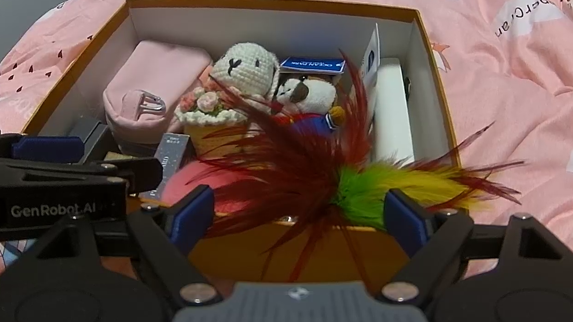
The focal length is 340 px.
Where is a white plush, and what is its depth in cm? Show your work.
Position in the image: (250, 69)
Edges: (222, 56), (277, 81)
Size in pixels = √((277 − 222)² + (81 − 56)²) = 60 px
Real size ≈ 5.6 cm
Distance from the camera = focal length × real size / size in pixels = 340 × 5.6 / 60 = 31.7 cm
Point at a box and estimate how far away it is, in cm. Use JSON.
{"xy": [291, 27], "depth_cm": 31.9}
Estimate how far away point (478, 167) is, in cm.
25.2
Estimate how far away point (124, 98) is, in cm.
27.8
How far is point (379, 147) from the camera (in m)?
0.27
